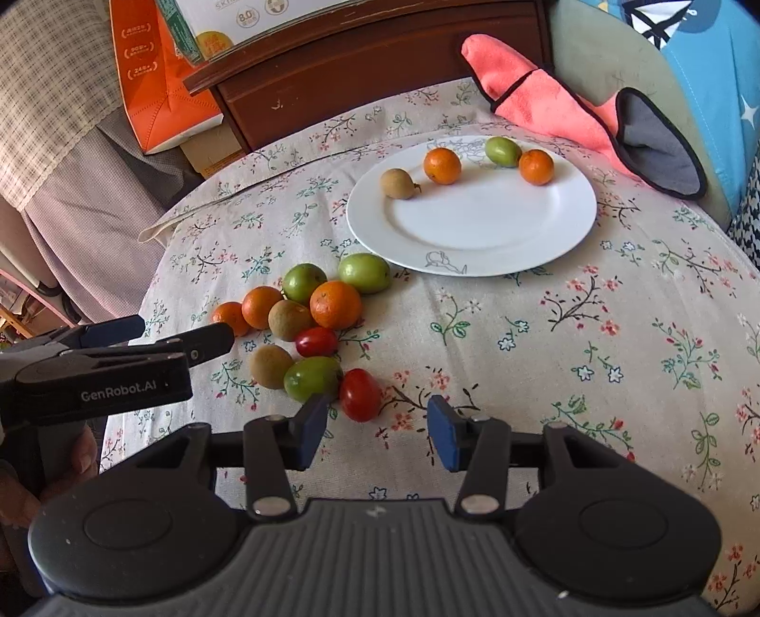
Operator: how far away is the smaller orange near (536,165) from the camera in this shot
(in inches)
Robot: 9.7 in.
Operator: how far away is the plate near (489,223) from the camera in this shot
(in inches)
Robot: 9.8 in.
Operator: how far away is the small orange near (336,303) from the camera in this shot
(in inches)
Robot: 8.5 in.
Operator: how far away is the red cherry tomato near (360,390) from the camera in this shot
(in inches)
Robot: 7.2 in.
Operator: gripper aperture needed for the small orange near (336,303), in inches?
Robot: 1.3 in.
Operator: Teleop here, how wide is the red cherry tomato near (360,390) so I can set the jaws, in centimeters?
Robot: 2.2 cm.
